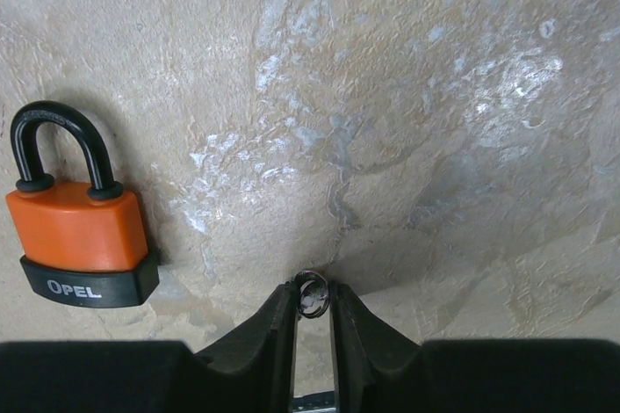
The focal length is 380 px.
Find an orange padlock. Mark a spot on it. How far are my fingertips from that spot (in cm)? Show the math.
Where the fingertips would meet: pixel (314, 283), depth ≈ 14.8 cm
Orange padlock: pixel (89, 263), depth ≈ 13.2 cm
Forward = object depth - fingertip depth = 13.2 - 14.8 = -1.6 cm
Right of the fingertips ≈ -7.8 cm
Down from the fingertips ≈ -1.0 cm
Distance = sqrt(forward^2 + right^2 + down^2) = sqrt((-1.6)^2 + (-7.8)^2 + (-1.0)^2) = 8.0 cm
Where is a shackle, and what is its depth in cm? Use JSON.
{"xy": [42, 112], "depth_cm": 11.5}
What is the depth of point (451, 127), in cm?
11.1
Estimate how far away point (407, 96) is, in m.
0.108
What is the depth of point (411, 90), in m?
0.107
